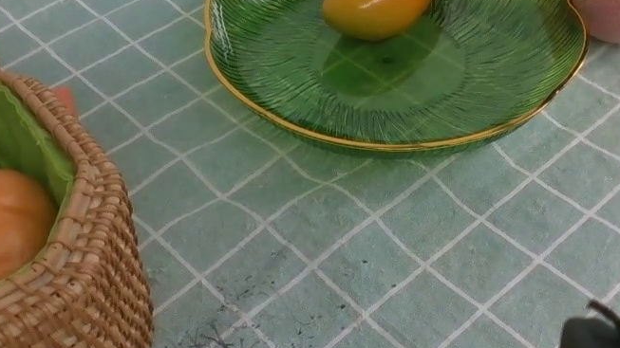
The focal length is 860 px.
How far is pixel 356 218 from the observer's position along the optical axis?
46.2 centimetres

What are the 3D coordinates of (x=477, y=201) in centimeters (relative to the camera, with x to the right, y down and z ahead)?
(9.1, 1.5, 47.1)

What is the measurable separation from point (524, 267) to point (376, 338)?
0.088 metres

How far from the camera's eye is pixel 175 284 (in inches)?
16.97

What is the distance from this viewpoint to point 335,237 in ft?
1.485

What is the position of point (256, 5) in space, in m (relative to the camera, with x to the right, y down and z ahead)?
(-0.036, -0.114, 0.573)

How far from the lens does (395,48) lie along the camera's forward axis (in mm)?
558

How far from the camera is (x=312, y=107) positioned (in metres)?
0.519

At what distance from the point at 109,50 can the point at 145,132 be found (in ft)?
0.280

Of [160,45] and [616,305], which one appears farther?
[160,45]

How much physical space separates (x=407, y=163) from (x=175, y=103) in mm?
148

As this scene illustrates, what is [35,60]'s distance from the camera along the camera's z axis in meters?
0.554

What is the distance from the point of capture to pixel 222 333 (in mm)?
412

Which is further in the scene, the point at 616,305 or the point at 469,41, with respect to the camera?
the point at 469,41

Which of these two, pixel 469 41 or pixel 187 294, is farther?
pixel 469 41

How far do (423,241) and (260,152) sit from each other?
11.0cm

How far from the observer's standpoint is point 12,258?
13.61 inches

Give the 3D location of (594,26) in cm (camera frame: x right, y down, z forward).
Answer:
(17.8, -9.3, 54.3)

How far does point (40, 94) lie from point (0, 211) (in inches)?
2.13

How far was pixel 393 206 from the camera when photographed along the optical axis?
46.7cm

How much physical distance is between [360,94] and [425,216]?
103mm
